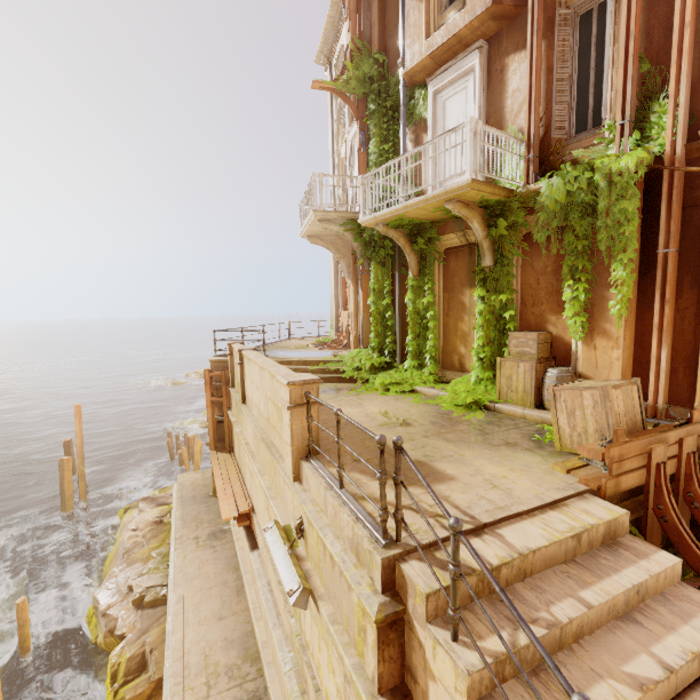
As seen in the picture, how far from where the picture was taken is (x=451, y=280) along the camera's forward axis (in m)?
9.84

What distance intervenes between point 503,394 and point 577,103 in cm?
611

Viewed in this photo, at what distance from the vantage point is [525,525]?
12.5 ft

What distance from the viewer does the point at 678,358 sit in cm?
614

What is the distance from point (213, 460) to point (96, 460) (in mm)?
20521

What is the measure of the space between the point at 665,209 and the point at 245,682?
10.9 m

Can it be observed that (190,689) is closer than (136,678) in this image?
Yes

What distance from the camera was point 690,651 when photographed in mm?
2917

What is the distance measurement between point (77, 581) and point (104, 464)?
42.9 ft

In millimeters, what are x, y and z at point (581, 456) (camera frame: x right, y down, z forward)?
(3246, 1500, 5180)

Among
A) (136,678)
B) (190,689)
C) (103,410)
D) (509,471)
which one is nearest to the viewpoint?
(509,471)

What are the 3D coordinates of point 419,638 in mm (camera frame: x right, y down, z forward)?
(576, 2413, 3067)

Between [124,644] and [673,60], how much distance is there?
649 inches

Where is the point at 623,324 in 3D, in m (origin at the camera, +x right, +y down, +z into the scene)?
(4.77, -0.45, 6.45)

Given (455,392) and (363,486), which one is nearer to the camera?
(363,486)

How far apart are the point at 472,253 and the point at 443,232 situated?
3.14 feet

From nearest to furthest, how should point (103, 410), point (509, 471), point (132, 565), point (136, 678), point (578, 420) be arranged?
point (509, 471), point (578, 420), point (136, 678), point (132, 565), point (103, 410)

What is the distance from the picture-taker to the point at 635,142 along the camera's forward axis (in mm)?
6169

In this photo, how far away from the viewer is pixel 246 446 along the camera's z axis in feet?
30.2

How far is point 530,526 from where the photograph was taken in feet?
12.4

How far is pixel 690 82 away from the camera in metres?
5.67

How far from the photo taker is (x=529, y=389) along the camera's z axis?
7.44 metres
